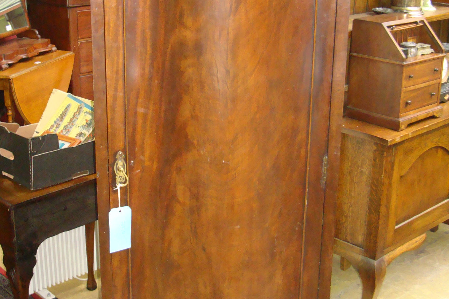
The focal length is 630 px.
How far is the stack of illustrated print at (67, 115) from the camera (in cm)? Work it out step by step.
Edges: (42, 114), (94, 138)
Actual size ≈ 21.7 cm
Apparent size = sqrt((94 - 42)^2 + (138 - 114)^2) = 57 px
Depth = focal length * actual size / apparent size = 630 * 21.7 / 57 = 239.8 cm
